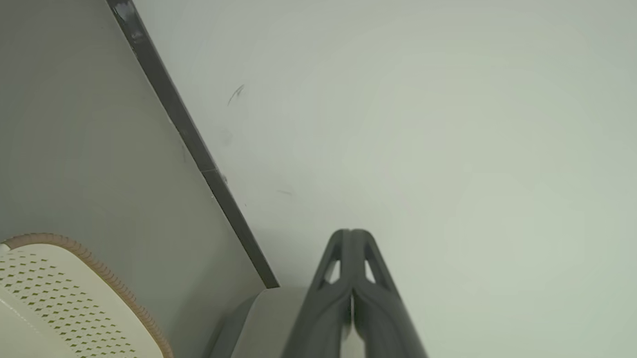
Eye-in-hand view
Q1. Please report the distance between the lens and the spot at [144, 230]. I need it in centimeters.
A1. Roughly 72.2 centimeters.

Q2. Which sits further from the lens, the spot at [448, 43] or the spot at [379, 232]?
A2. My answer is the spot at [379, 232].

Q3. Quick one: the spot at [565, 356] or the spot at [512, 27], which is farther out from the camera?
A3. My answer is the spot at [565, 356].

